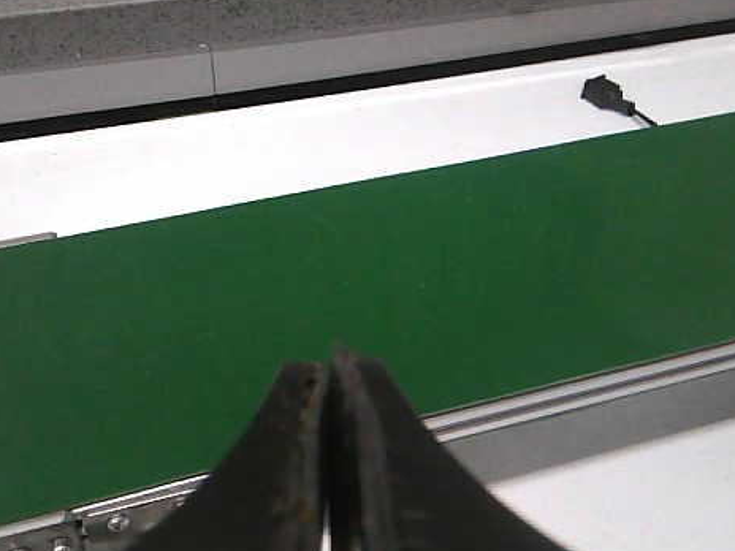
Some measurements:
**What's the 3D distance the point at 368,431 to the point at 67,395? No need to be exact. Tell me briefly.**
Close to 0.26 m.

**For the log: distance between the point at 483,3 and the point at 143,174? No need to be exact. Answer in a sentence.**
My estimate is 0.28 m.

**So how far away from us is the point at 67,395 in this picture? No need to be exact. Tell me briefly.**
About 0.32 m from the camera.

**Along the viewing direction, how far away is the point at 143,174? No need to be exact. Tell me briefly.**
0.52 m from the camera.

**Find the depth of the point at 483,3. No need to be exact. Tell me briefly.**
0.58 m.

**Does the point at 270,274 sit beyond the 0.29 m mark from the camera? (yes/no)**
Yes

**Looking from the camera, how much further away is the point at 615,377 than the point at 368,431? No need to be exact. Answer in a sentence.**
The gap is 0.25 m.

